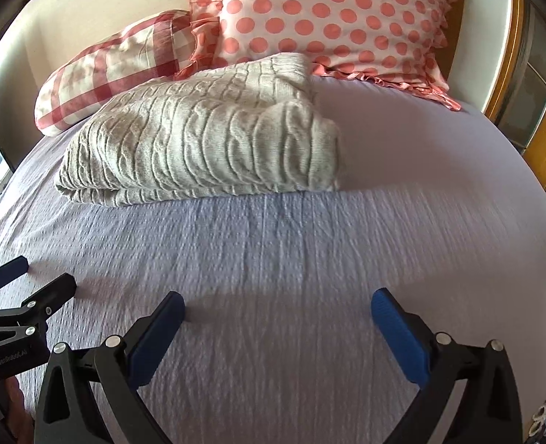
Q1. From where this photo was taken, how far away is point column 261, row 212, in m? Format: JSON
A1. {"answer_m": 0.15}

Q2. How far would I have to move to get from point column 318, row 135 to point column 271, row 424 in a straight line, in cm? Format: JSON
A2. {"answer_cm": 13}

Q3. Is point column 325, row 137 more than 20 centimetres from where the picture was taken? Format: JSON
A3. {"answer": false}

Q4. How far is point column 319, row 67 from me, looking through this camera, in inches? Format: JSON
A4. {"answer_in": 12}

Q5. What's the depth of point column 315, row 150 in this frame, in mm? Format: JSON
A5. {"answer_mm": 94}

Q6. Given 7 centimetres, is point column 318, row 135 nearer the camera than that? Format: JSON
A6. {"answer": false}

